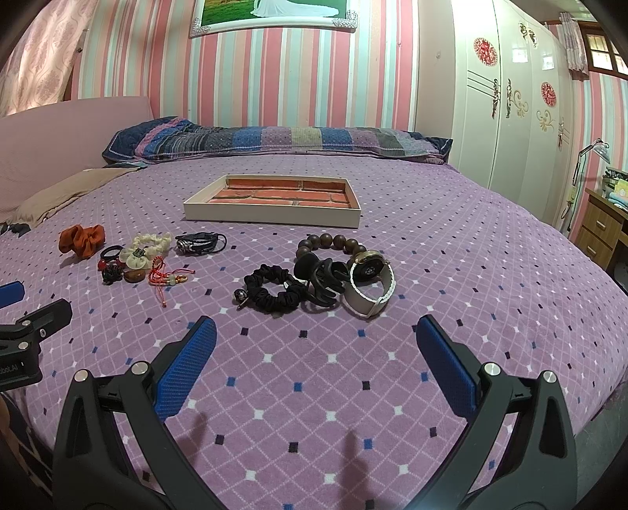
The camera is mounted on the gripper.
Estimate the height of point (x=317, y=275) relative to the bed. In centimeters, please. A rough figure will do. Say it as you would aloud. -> two centimetres
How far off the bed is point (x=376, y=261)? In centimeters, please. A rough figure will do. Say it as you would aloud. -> two centimetres
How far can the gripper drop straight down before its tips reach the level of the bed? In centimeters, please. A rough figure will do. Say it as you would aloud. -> eight centimetres
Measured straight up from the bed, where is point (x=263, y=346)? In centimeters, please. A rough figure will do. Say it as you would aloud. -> zero centimetres
